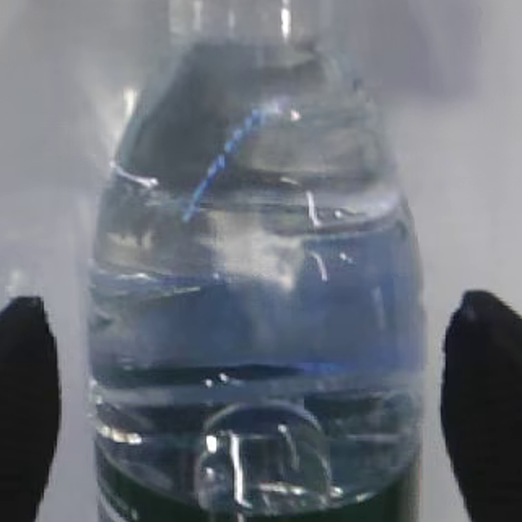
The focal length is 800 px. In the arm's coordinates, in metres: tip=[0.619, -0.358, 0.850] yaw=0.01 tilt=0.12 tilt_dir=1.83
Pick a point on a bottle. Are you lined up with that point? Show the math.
Bottle: at (272, 456)
Where the gripper would land: (250, 223)
Offset right in the picture ≈ 0.004 m
Offset up in the picture ≈ -0.023 m
Picture right, in the arm's axes = (cos(yaw), sin(yaw)) = (cos(0.01), sin(0.01)) = (1.000, 0.010)
Picture up, in the arm's axes = (-sin(yaw), cos(yaw)) = (-0.010, 1.000)
Move = offset right * picture right + offset up * picture up = 0.004 * (1.000, 0.010) + (-0.023) * (-0.010, 1.000) = (0.004, -0.023) m
Goal = tip + move = (0.619, -0.358) + (0.004, -0.023) = (0.623, -0.381) m
Length of the move = sqrt(0.004^2 + (-0.023)^2) = 0.023 m
Lined up (within 0.02 m)? 0.023 >= 0.02, so no
